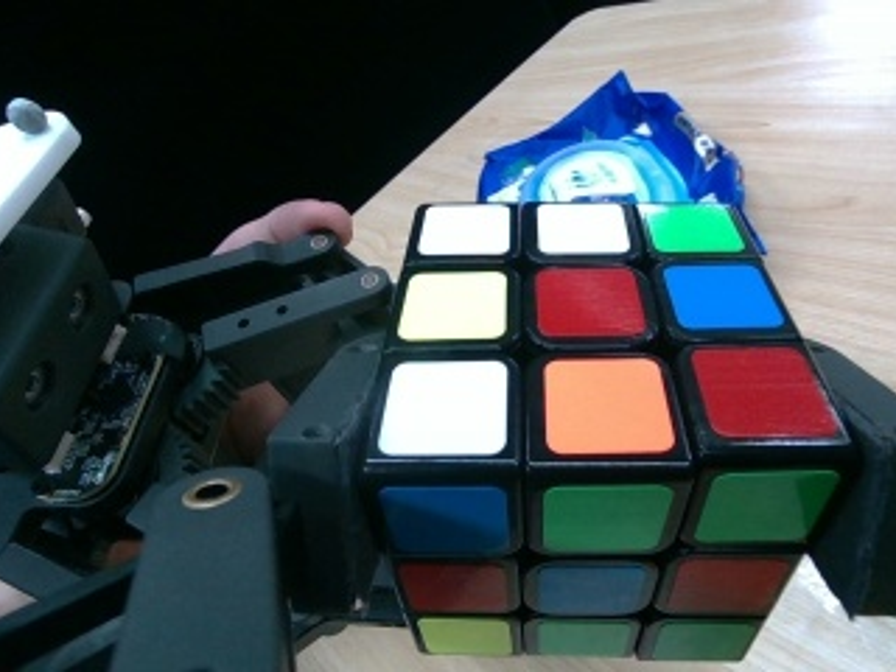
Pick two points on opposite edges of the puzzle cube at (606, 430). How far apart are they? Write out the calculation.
Physical size ~ 5.6 cm
Opposite edges: (372, 425), (848, 436)
Apparent size = sqrt((848 - 372)**2 + (436 - 425)**2) = 476 px
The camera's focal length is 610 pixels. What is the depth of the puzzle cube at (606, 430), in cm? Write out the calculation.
Depth = focal length * physical size / apparent size = 610 * 5.6 / 476 = 7.2 cm
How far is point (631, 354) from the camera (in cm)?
8.1
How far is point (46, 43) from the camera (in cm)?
68.7
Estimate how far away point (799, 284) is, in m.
0.271
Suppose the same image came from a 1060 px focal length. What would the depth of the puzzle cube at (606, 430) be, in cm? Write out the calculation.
Depth = focal length * physical size / apparent size = 1060 * 5.6 / 476 = 12.5 cm
